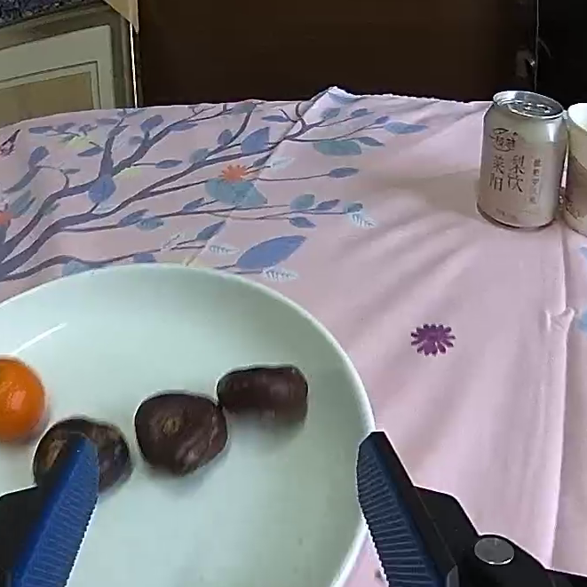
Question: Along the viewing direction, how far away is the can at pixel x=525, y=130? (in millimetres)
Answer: 316mm

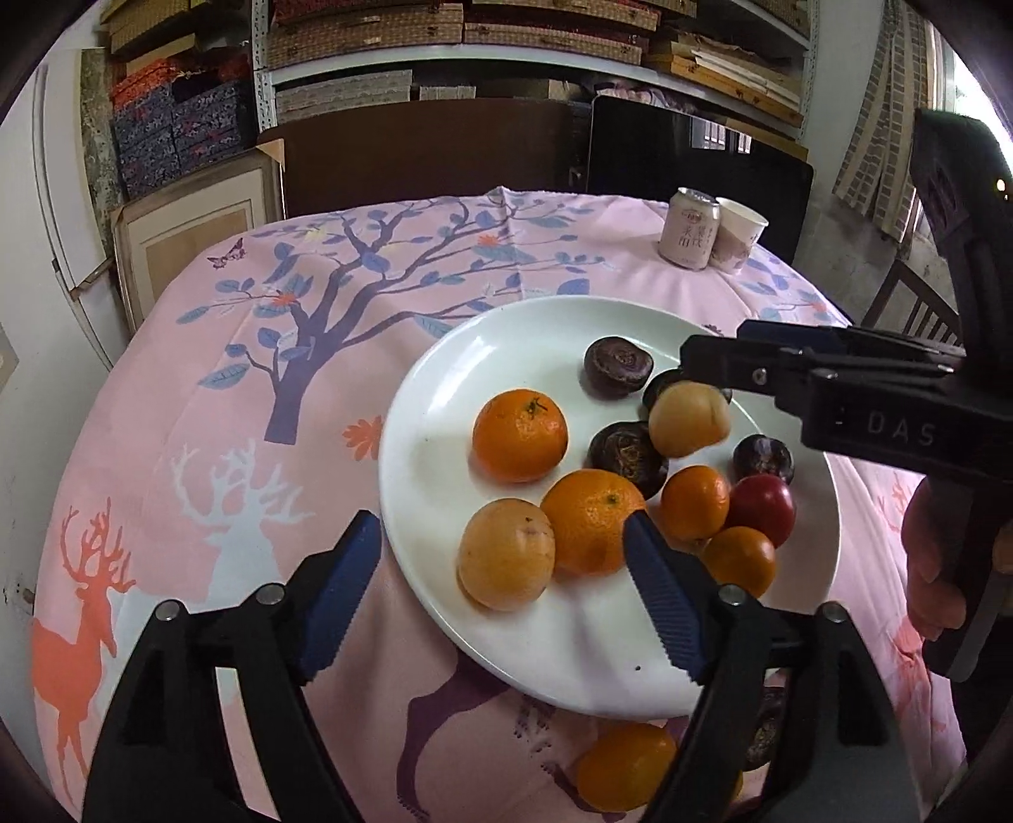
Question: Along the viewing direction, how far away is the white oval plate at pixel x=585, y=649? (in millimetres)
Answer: 138mm

